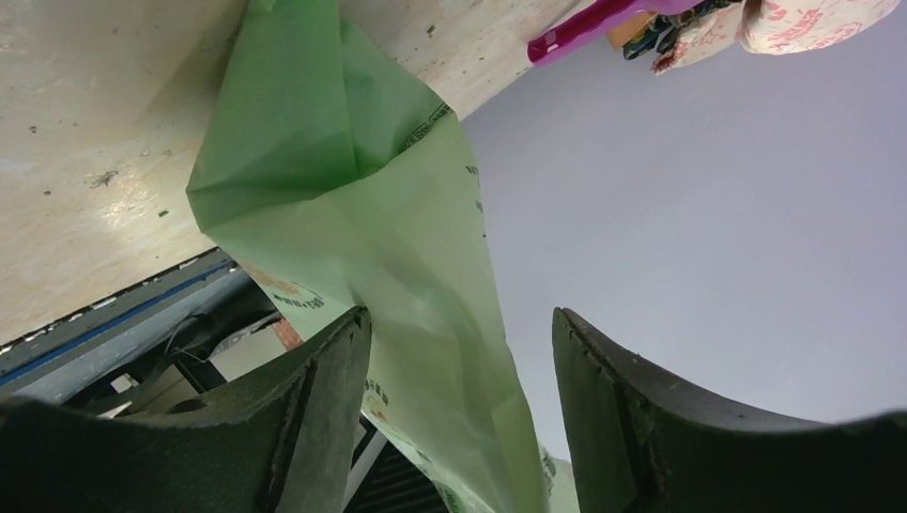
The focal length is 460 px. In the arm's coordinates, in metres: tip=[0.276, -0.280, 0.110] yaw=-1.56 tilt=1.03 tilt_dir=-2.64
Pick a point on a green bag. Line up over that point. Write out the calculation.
Green bag: at (335, 200)
Spot straight below the gripper: (461, 316)
Offset right in the picture: about -0.006 m
Offset up in the picture: about 0.008 m
Picture right, in the arm's axes = (cos(yaw), sin(yaw)) = (cos(-1.56), sin(-1.56)) = (0.011, -1.000)
Picture up, in the arm's axes = (-sin(yaw), cos(yaw)) = (1.000, 0.011)
Move = offset right * picture right + offset up * picture up = -0.006 * (0.011, -1.000) + 0.008 * (1.000, 0.011) = (0.008, 0.006) m
Target = tip + move = (0.276, -0.280) + (0.008, 0.006) = (0.284, -0.274) m
Distance to move = sqrt(0.008^2 + 0.006^2) = 0.010 m
Lined up before the move (within 0.02 m)? 0.010 < 0.02, so yes
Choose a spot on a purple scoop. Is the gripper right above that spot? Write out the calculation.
Purple scoop: at (581, 24)
Spot straight below the gripper: (461, 316)
Offset right in the picture: about 0.190 m
Offset up in the picture: about -0.272 m (as if seen from straight overhead; perspective puts the point's pixel above the landing spot)
Picture right, in the arm's axes = (cos(yaw), sin(yaw)) = (cos(-1.56), sin(-1.56)) = (0.011, -1.000)
Picture up, in the arm's axes = (-sin(yaw), cos(yaw)) = (1.000, 0.011)
Move = offset right * picture right + offset up * picture up = 0.190 * (0.011, -1.000) + (-0.272) * (1.000, 0.011) = (-0.270, -0.193) m
Target = tip + move = (0.276, -0.280) + (-0.270, -0.193) = (0.006, -0.473) m
Distance to move = sqrt((-0.270)^2 + (-0.193)^2) = 0.332 m
Lined up (within 0.02 m)? 0.332 >= 0.02, so no
